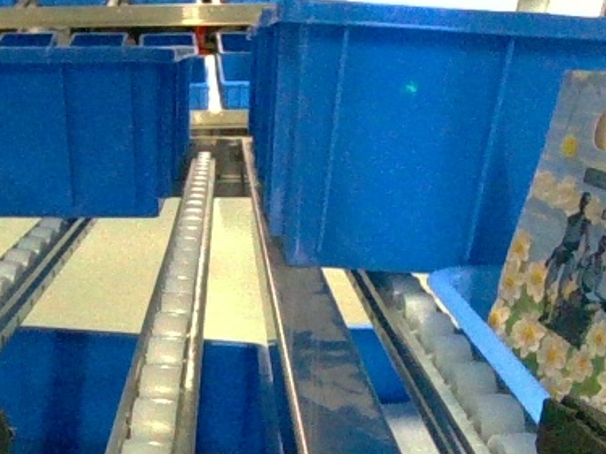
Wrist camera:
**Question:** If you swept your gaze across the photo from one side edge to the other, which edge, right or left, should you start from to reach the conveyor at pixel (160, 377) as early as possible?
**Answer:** left

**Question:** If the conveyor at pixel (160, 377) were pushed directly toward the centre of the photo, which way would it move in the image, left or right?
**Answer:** right

